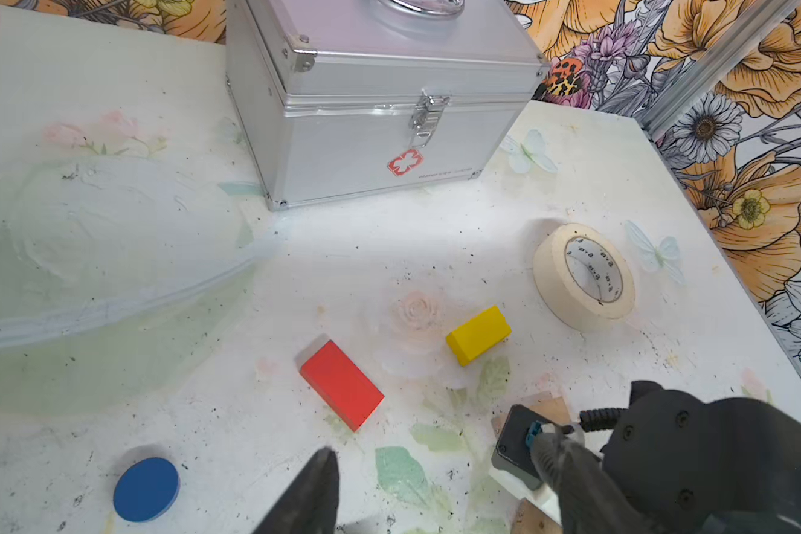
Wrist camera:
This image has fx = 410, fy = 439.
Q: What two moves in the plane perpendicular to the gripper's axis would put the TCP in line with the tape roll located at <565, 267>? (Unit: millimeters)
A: The alignment correction needed for the tape roll located at <565, 267> in the tool frame is 129 mm to the right and 136 mm down.
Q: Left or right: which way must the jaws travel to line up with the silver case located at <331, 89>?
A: The answer is left.
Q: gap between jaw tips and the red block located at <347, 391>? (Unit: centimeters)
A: The red block located at <347, 391> is 23.2 cm away.
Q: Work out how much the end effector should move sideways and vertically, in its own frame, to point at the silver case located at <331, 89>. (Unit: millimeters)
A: The in-plane displacement from the gripper axis to the silver case located at <331, 89> amounts to 82 mm to the left and 48 mm up.
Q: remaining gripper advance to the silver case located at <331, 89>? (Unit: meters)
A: The silver case located at <331, 89> is 0.243 m ahead.
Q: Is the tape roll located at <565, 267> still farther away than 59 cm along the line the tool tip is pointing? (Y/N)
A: N
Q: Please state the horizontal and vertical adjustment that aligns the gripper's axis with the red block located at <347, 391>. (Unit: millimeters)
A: The sideways and vertical offset from the gripper's axis to the red block located at <347, 391> is 75 mm to the left and 144 mm down.
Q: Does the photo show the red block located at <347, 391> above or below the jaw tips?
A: In the photo, the red block located at <347, 391> is above the jaw tips.
